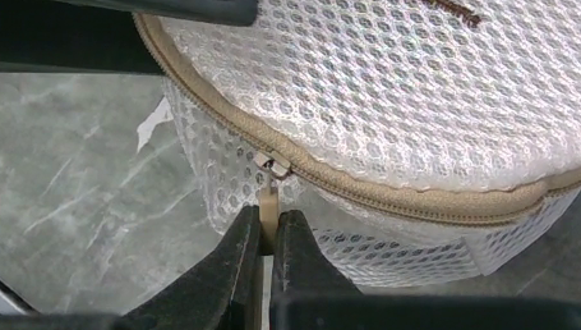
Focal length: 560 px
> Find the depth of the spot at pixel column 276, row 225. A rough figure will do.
approx. 13cm
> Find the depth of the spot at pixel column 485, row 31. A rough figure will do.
approx. 14cm
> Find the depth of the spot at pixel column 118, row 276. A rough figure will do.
approx. 29cm
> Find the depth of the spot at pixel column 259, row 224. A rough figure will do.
approx. 13cm
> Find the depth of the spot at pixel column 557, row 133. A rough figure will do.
approx. 13cm
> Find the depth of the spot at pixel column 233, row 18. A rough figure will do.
approx. 12cm
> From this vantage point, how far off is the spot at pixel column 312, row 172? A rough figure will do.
approx. 13cm
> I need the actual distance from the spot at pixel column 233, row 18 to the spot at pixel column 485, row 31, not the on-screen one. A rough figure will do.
approx. 7cm
